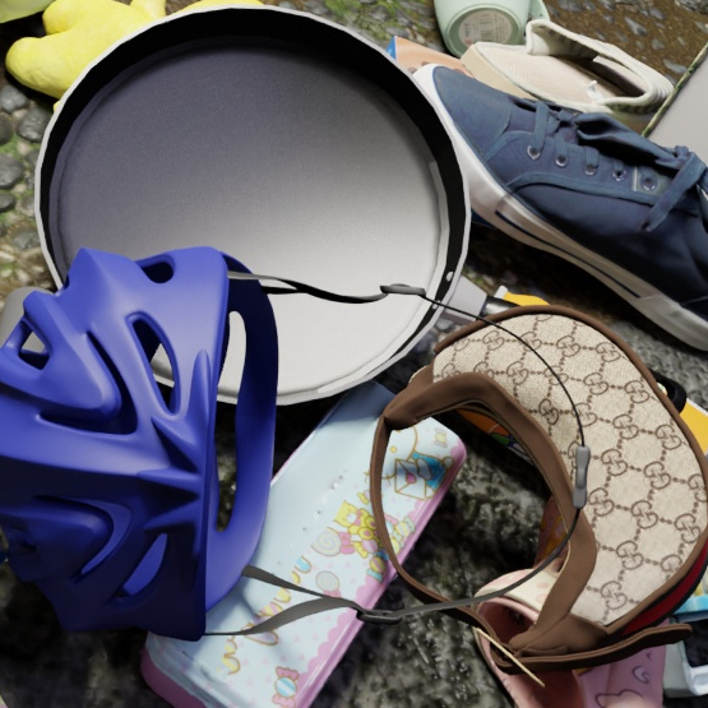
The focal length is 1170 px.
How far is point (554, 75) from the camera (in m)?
0.869
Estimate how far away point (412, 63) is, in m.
0.819
